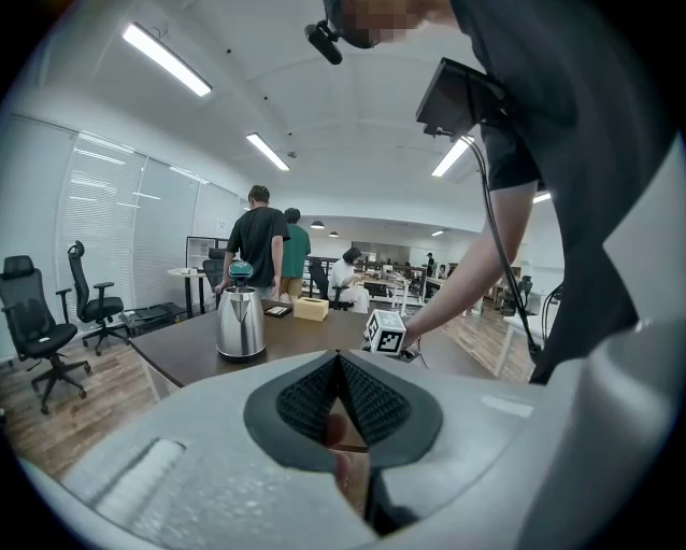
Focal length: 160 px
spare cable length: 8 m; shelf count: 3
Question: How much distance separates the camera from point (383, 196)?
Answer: around 4.00 metres

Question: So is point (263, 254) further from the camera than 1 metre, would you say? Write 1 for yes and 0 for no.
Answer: 1

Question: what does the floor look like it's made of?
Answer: wood, or wood-look planks

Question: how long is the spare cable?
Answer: the spare cable is 8 m long.

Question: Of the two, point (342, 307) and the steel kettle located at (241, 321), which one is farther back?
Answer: point (342, 307)

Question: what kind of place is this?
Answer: it looks like a bright open office or workshop with desks and long ceiling lights.

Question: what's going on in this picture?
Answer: a gripper's view of an office where a shiny kettle sits on a dark table, with someone reaching in from the right and other people in the background.

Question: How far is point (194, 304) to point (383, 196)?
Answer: around 4.92 metres

